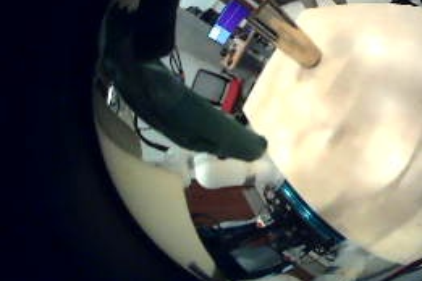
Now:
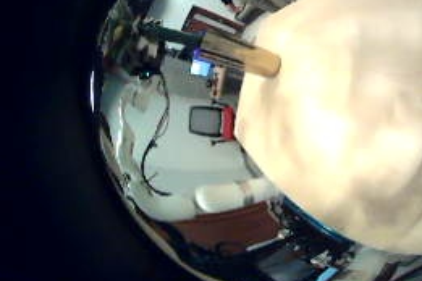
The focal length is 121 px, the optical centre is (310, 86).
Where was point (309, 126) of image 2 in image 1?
[338, 125]
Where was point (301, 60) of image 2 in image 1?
[344, 62]
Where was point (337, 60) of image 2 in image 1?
[380, 74]
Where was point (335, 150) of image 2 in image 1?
[358, 152]
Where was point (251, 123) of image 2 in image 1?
[268, 105]
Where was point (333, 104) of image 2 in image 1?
[368, 111]
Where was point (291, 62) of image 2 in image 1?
[333, 61]
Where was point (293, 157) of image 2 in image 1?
[312, 149]
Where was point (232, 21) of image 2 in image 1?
out of view
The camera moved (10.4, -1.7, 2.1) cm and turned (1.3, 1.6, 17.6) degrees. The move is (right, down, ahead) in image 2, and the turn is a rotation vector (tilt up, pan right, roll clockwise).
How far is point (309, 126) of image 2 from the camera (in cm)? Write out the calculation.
Match in image 1: (338, 125)
Lens distortion: small
Corrected for the turn = (338, 125) rotated by (-1.3, -1.6, -17.6) degrees = (346, 118)
Parallax in x = 346 - 309 = 37 px
Pixels from centre = 346 - 310 = 36 px
Depth = (focal length · move right - pixels from centre · move ahead) / parallax = (121 · 10.4 - 36 · 2.1) / 37 = (1258.4 - 75.6) / 37 = 1182.8 / 37 = 32.0 cm
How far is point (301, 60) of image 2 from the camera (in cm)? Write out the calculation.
Match in image 1: (344, 62)
Lens distortion: small
Corrected for the turn = (344, 62) rotated by (-1.3, -1.6, -17.6) degrees = (332, 56)
Parallax in x = 332 - 301 = 31 px
Pixels from centre = 332 - 310 = 22 px
Depth = (focal length · move right - pixels from centre · move ahead) / parallax = (121 · 10.4 - 22 · 2.1) / 31 = (1258.4 - 46.2) / 31 = 1212.2 / 31 = 39.1 cm
